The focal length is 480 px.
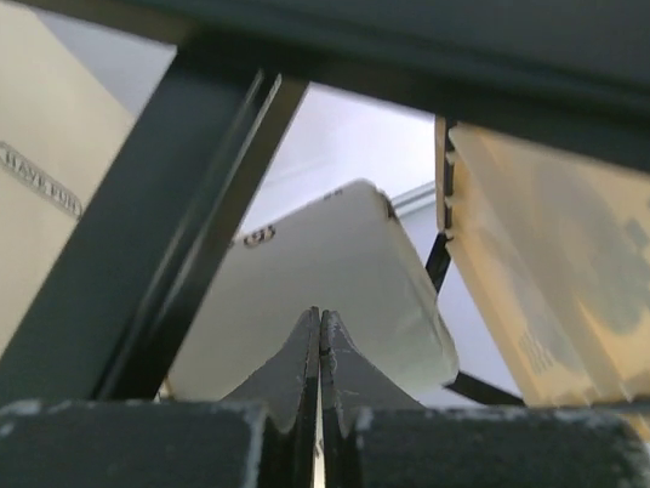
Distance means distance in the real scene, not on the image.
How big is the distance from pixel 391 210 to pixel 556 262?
0.138 meters

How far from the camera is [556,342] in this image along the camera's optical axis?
0.342 m

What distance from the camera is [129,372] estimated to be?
2.88 inches

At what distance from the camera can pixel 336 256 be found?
194 millimetres

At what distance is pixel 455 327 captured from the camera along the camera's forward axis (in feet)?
2.367

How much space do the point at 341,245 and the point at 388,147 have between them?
0.488 m

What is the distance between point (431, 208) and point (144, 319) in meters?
0.756

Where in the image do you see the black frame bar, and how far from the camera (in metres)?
[174, 210], 0.078 metres

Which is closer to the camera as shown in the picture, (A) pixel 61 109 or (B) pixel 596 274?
(A) pixel 61 109

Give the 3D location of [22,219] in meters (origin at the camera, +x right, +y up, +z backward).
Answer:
(-0.091, 0.007, -0.142)

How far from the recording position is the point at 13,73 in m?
0.168

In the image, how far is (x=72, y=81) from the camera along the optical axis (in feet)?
0.691

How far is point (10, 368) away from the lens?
2.95 inches

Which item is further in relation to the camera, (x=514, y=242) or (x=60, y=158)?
(x=514, y=242)

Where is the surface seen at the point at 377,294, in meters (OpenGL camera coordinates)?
(0.021, -0.020, -0.187)

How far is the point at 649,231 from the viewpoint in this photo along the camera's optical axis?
188 millimetres

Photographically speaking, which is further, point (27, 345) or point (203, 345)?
point (203, 345)
